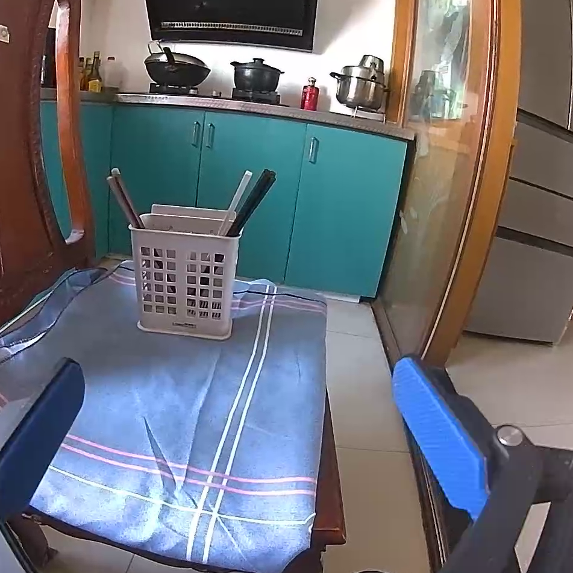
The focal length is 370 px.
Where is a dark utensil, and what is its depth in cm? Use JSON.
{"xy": [268, 176], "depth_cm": 41.0}
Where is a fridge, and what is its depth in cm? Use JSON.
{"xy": [529, 288], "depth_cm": 130.7}
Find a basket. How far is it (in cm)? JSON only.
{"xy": [184, 263], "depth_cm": 48.6}
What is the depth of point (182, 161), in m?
1.567
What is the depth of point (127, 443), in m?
0.323
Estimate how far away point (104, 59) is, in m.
1.913
